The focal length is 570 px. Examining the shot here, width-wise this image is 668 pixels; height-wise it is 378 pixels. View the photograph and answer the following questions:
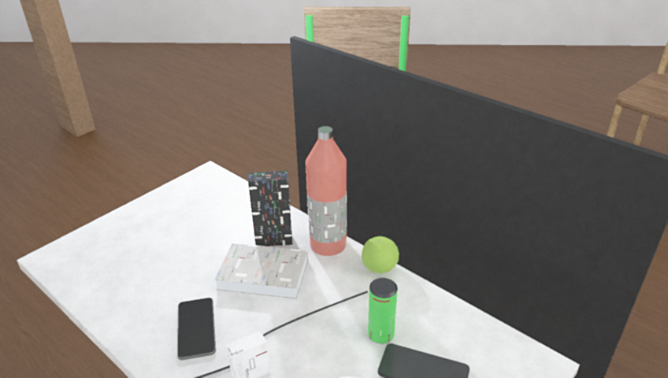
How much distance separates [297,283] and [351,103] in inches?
26.59

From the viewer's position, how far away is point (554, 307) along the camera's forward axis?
5.005 ft

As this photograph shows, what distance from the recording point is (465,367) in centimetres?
106.6

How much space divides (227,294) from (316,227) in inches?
9.61

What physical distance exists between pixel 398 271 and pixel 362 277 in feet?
0.27

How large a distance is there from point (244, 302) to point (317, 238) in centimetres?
21.9

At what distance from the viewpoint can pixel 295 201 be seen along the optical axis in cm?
264.3

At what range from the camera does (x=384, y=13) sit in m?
2.26

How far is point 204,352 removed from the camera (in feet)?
3.62

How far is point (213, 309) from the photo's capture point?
1.19 m

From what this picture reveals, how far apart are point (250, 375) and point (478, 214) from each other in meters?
0.80

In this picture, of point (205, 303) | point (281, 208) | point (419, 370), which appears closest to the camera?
point (419, 370)

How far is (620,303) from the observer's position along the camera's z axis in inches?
54.43

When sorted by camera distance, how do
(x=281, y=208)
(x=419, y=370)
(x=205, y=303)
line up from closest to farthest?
(x=419, y=370) < (x=205, y=303) < (x=281, y=208)

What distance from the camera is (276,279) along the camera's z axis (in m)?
1.23

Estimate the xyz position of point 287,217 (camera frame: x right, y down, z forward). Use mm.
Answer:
(-106, 66, 1322)

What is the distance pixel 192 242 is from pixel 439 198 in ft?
2.29

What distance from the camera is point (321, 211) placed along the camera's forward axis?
1264 millimetres

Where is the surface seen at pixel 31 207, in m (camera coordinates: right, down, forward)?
(-1.390, 0.085, 2.629)

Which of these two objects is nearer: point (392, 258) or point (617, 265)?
point (392, 258)

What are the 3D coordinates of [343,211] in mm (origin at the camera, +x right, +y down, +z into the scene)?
(20, 50, 1285)

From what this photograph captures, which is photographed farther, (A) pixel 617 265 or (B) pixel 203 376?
(A) pixel 617 265

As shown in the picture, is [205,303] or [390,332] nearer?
[390,332]
